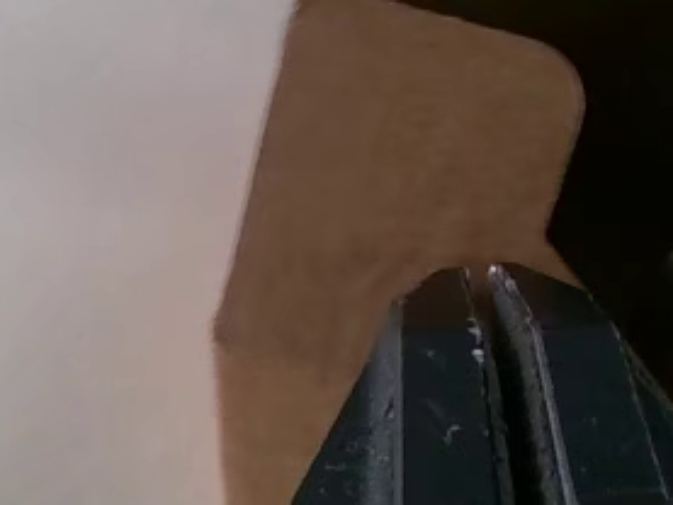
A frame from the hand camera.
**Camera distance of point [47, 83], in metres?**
0.211 m.

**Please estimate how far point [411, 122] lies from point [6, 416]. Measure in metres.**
0.093 m.

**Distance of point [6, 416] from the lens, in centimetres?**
16.0 cm.

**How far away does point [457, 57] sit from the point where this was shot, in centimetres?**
10.4 cm.

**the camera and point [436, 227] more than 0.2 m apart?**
No.

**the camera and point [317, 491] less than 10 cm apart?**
Yes.

